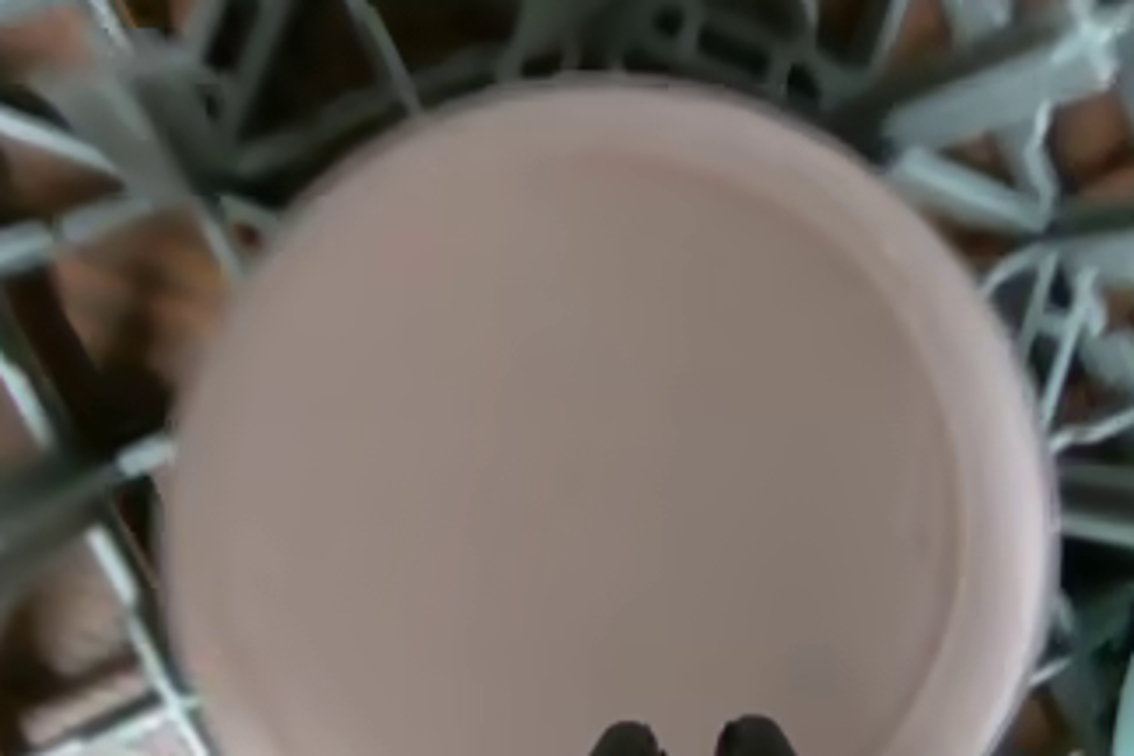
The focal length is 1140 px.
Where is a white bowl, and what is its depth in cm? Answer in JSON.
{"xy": [600, 481], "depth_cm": 13.5}
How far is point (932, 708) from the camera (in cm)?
13.9
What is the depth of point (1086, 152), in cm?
24.4
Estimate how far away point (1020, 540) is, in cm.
14.1
